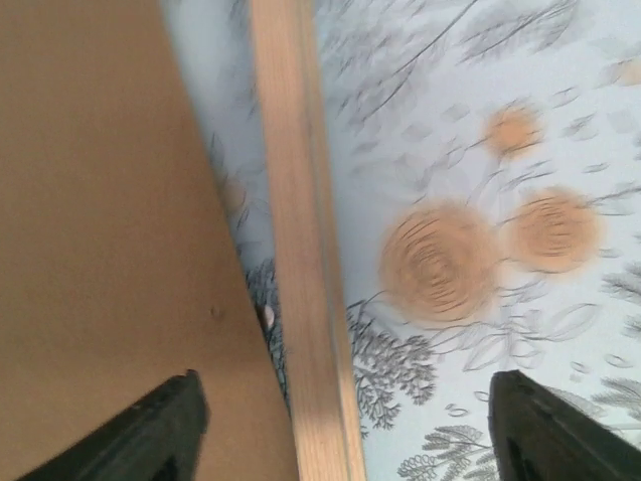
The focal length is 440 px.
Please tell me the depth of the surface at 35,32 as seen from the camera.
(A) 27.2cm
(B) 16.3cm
B
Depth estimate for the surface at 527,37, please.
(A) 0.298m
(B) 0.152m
B
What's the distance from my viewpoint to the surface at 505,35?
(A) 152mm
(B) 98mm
A
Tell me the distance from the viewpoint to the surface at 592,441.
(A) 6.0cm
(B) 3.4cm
A
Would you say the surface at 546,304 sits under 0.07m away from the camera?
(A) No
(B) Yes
A
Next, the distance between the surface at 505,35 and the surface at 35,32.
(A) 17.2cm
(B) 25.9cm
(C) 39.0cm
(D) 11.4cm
A
